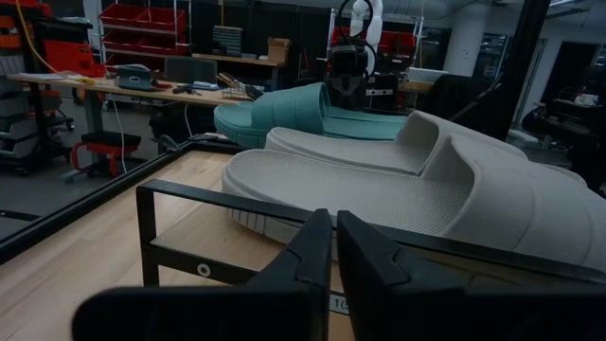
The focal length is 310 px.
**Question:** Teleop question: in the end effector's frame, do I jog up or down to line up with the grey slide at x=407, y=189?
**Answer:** Down

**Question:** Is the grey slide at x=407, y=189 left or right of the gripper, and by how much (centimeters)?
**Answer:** Right: 5.6 centimeters

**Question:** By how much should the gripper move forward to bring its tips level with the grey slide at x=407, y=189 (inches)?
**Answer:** About 3.5 inches

